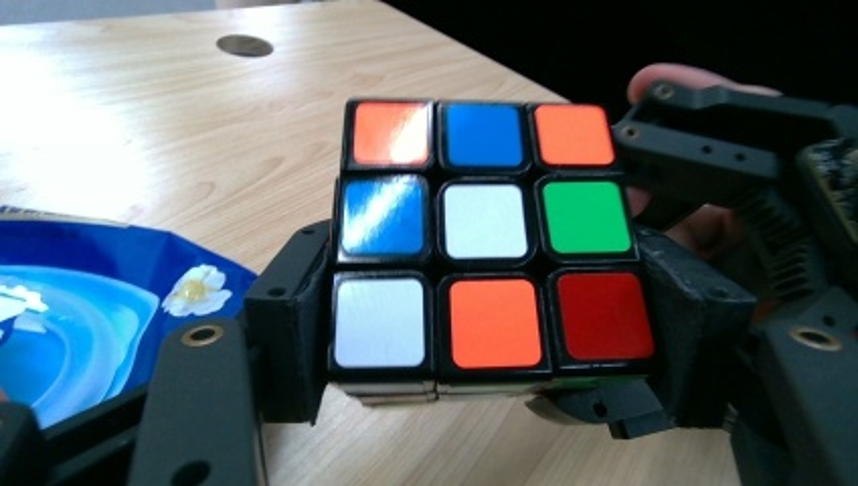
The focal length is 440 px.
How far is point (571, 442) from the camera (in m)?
0.197
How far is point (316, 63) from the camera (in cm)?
41.3
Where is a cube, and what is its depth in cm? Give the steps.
Pixel: (484, 244)
Edge pixels: (332, 251), (636, 251)
Size in the image = 636 − 332 = 304 px
True size ≈ 5.7 cm
Depth = focal length × true size ÷ size in the image = 440 × 5.7 ÷ 304 = 8.2 cm
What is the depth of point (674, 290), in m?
0.073
